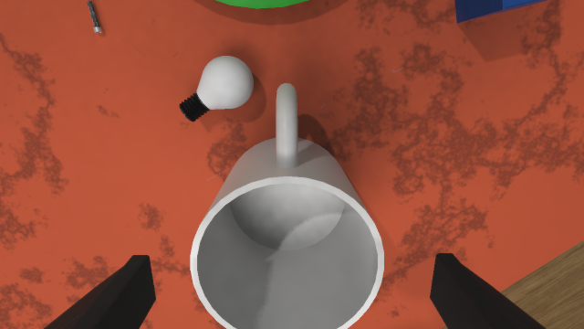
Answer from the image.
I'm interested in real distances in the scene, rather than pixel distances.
Q: How far would I have to move to get from pixel (70,198) to pixel (556,294) in a straight line? Tell me briefly.
A: approx 1581 mm
Q: What's the z-distance of the bolt at (94,18) from the camera? Tell me briefly.
A: About 193 mm from the camera.
Q: Estimate the real-world distance between the bulb at (220,88) and the mug at (286,238). Tell me briefly.
A: Roughly 117 mm in a straight line.
Q: Please determine whether the bulb at (220,88) is closer to the camera than the mug at (286,238).
A: Yes
